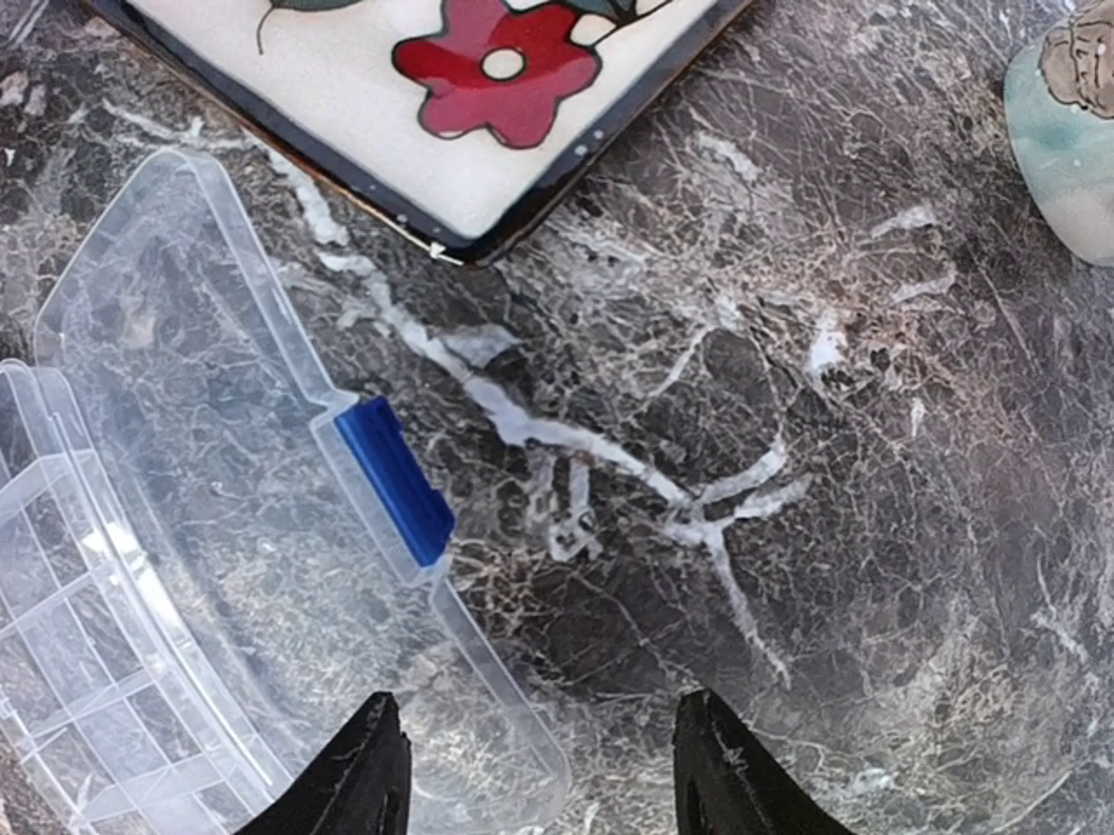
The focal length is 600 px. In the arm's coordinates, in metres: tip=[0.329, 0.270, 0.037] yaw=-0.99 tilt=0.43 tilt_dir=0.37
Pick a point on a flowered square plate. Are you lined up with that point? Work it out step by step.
Flowered square plate: at (455, 113)
Going straight down, the gripper lands at: (532, 663)
Error right in the image ≈ -0.015 m
Error up in the image ≈ 0.108 m
Image right, in the arm's axes = (cos(yaw), sin(yaw)) = (cos(-0.99), sin(-0.99)) = (0.549, -0.836)
Image up, in the arm's axes = (-sin(yaw), cos(yaw)) = (0.836, 0.549)
Move = error right * image right + error up * image up = -0.015 * (0.549, -0.836) + 0.108 * (0.836, 0.549) = (0.082, 0.072) m
New position = tip + move = (0.329, 0.270) + (0.082, 0.072) = (0.411, 0.342) m
Length of the move = sqrt(0.082^2 + 0.072^2) = 0.109 m
Lined up (within 0.02 m)? 0.109 >= 0.02, so no
